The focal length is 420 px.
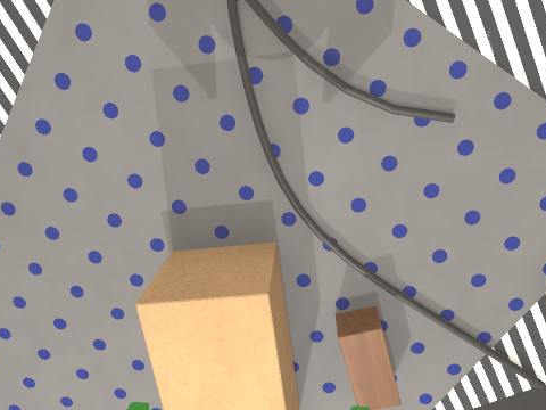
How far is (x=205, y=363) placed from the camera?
0.27 m

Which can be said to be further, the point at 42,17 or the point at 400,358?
the point at 400,358

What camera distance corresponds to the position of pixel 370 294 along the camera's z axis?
0.33 m

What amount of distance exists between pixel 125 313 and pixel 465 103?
30.3 centimetres

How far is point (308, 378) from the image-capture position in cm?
35.9

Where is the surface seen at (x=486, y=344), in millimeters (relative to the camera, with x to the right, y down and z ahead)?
(171, 112, 336)

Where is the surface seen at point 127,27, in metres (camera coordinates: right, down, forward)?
(-0.095, -0.116, 0.280)

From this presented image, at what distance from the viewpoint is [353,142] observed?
0.960ft

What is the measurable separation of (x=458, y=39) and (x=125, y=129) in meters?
0.23

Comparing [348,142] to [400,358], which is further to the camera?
[400,358]

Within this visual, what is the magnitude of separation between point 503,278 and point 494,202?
0.06 meters

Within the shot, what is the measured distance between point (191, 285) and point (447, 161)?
7.59 inches

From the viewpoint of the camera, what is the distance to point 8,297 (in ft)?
1.16

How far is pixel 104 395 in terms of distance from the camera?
0.38 metres

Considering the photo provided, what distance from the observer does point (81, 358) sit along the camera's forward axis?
0.37 meters

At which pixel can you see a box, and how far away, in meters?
(220, 330), 0.259 meters

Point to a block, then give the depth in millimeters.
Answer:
(367, 359), 312 millimeters

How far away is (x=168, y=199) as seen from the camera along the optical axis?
1.037 feet
